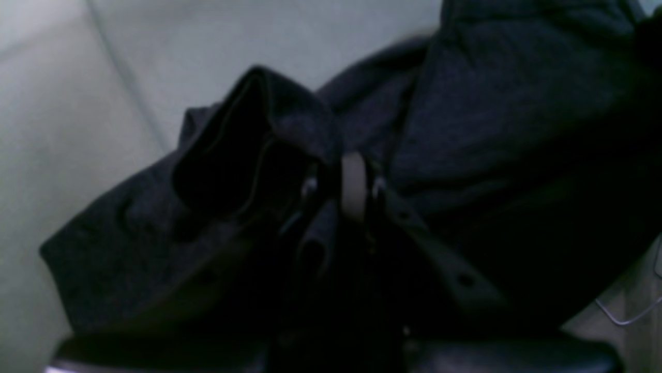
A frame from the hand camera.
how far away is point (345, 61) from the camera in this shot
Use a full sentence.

The distance between the lens and point (345, 61) is 208 mm.

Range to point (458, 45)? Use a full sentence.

By my estimate, point (458, 45) is 175 mm from the camera.

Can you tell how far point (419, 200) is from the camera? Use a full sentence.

From where the picture was taken, point (419, 200) is about 156 mm away.

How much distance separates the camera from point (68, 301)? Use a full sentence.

From where the picture was taken, point (68, 301) is about 156 mm away.

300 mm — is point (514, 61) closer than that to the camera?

Yes.

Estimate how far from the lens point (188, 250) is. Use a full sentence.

The distance from the camera to point (188, 250) comes out to 153 mm.

